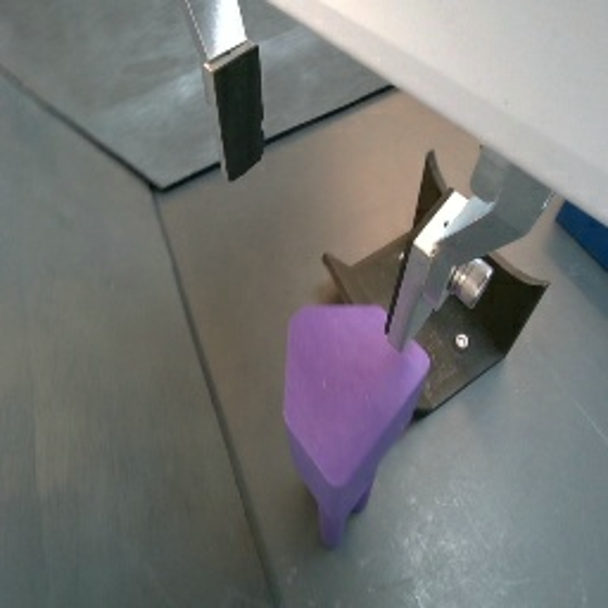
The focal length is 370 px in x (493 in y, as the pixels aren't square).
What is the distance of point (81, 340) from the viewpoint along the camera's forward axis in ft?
0.814

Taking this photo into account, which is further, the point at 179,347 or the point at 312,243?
the point at 312,243

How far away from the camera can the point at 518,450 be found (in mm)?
268

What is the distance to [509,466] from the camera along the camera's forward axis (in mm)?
264

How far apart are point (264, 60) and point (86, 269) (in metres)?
0.270

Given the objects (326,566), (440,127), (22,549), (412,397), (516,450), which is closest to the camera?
(412,397)

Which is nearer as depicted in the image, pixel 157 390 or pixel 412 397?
pixel 412 397

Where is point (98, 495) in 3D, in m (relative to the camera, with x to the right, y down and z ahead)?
(-0.109, 0.079, 0.201)

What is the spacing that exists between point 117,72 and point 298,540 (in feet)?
1.277

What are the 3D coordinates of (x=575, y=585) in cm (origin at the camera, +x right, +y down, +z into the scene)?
(17.4, 13.2, 23.0)

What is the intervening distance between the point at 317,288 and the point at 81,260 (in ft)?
0.643

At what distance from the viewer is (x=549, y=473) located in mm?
260

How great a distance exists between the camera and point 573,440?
268 millimetres

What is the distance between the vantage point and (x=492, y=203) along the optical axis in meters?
0.088

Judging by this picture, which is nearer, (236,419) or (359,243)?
(236,419)

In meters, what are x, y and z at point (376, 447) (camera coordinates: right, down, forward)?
(0.028, 0.039, 0.132)

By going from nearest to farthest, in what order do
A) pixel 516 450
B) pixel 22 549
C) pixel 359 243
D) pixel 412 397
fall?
pixel 412 397 < pixel 22 549 < pixel 516 450 < pixel 359 243

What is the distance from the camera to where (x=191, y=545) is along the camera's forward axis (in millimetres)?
217

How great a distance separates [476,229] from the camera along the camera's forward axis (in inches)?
3.68

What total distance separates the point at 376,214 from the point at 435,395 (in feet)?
0.513

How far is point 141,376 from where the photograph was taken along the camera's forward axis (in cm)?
26.1

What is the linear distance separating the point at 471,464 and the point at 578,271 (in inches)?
7.09

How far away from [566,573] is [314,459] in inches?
8.48
